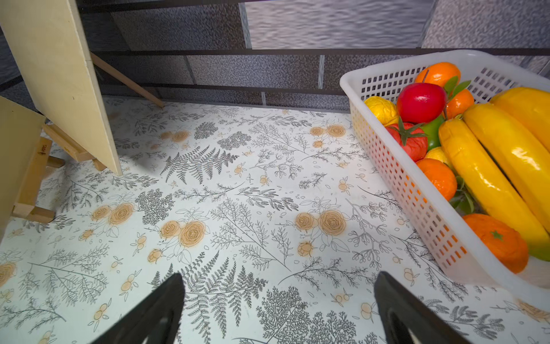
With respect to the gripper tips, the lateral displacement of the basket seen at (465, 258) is seven inches right.
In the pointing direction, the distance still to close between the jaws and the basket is three inches.
